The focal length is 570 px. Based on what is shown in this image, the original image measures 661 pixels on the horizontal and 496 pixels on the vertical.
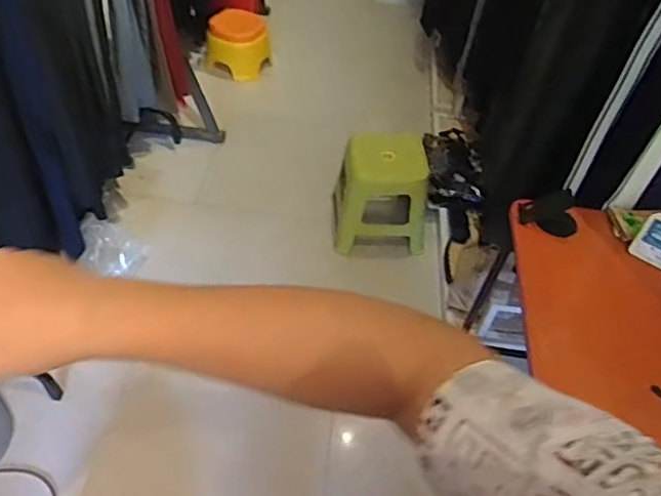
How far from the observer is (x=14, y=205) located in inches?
49.25

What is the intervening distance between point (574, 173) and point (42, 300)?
1063 millimetres

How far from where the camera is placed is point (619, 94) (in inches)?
41.15

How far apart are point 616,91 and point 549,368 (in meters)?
0.550

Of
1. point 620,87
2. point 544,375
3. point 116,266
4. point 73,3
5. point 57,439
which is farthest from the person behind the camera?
point 116,266

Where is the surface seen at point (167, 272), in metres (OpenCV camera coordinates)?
(-0.565, 0.084, 1.988)

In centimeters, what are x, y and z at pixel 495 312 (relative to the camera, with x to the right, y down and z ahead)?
(45.3, 17.6, 156.1)

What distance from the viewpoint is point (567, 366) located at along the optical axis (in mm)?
1123

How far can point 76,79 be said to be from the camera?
136.2 cm

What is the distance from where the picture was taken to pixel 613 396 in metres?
1.070

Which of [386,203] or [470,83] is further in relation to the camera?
[470,83]

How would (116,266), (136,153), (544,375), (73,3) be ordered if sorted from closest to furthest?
1. (544,375)
2. (73,3)
3. (116,266)
4. (136,153)

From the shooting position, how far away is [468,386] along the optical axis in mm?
340

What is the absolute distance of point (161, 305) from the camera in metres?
0.360

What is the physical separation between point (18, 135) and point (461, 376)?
1172mm

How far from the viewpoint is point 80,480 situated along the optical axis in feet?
4.659

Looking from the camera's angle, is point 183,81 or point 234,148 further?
point 234,148

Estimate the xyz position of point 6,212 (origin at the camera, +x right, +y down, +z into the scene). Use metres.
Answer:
(-0.702, -0.077, 1.246)

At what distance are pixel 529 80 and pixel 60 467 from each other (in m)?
1.516

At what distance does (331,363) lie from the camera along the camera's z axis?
373 millimetres

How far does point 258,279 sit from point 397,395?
169.0 cm

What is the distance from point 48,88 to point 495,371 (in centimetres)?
122.2

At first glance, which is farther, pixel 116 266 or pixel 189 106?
pixel 189 106
